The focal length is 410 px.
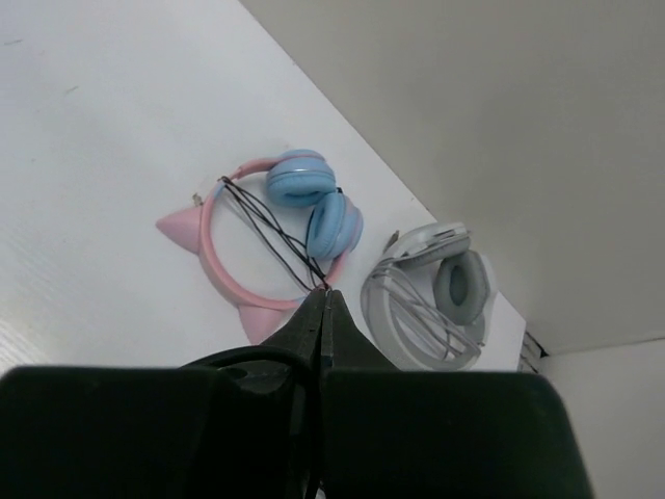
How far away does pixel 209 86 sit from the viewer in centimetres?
52.9

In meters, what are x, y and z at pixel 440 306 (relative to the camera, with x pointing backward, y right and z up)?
(-0.628, 0.151, -0.092)

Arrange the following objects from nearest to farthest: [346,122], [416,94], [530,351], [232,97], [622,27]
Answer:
[622,27] < [232,97] < [416,94] < [346,122] < [530,351]

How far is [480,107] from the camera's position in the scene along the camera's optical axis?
1.821ft

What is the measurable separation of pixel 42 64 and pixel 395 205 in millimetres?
483

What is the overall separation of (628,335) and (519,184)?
1.115 ft

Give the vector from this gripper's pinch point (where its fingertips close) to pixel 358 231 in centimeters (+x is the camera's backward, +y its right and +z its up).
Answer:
(-34.9, 2.7, 3.8)

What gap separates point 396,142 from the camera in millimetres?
655

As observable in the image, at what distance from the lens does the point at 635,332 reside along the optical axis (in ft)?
2.213

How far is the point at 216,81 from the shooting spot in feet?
1.768

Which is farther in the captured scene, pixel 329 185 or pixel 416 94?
pixel 416 94

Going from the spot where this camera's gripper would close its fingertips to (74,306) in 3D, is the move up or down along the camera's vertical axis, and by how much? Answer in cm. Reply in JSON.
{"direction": "down", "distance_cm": 3.4}

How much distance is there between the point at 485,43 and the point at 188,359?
49.9 cm

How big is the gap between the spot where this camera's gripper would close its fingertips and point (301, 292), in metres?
0.354

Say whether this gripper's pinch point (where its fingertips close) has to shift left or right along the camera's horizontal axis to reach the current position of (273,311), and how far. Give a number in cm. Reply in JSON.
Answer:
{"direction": "left", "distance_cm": 6.7}

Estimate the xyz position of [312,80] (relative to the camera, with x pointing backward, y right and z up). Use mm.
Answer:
(-652, -47, 266)

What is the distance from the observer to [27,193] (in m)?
0.366

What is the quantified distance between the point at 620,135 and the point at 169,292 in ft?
1.822

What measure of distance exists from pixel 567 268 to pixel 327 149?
0.431 metres

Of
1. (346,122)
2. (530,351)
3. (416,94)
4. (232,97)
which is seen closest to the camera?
(232,97)

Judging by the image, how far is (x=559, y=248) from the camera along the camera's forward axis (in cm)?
64.0

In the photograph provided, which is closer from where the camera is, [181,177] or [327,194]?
[181,177]

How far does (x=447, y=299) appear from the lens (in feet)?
2.032

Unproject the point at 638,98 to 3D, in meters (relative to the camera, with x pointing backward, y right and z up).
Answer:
(-0.463, 0.341, 0.170)

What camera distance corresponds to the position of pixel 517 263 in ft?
2.285

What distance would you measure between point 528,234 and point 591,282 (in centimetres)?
12.9
